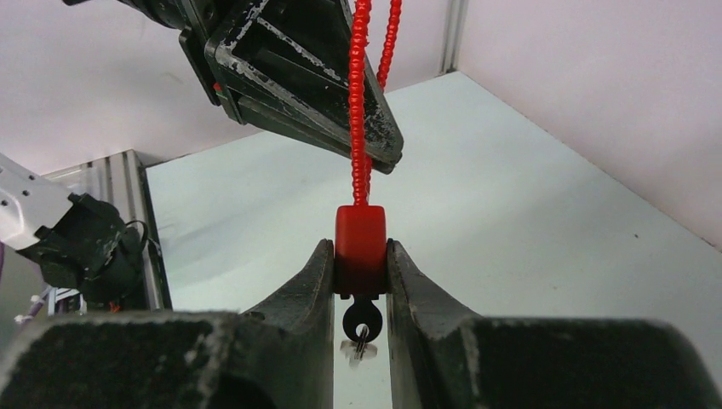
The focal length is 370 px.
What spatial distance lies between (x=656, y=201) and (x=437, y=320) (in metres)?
0.677

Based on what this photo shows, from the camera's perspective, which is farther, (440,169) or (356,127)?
(440,169)

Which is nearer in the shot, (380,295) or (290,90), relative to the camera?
(380,295)

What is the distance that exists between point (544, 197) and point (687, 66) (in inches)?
9.64

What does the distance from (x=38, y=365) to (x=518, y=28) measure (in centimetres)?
81.4

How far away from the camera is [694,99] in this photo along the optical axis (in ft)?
1.605

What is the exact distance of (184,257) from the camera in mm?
523

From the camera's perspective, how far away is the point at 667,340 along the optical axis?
0.110ft

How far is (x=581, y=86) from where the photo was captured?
0.622m

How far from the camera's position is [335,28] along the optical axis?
0.535 feet

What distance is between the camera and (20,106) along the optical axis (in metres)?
0.570

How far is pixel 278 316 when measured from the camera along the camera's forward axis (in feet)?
0.243

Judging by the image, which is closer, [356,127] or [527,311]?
[356,127]

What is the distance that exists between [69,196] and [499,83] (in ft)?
2.514

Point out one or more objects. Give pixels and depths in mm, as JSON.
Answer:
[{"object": "tiny grey metal key", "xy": [361, 327], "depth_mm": 126}]

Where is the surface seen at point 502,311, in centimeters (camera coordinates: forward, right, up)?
(46.0, 17.5, -13.3)

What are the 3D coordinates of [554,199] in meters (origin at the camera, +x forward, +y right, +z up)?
(0.585, 0.306, 0.010)

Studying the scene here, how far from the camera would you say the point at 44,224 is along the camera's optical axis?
0.359 m
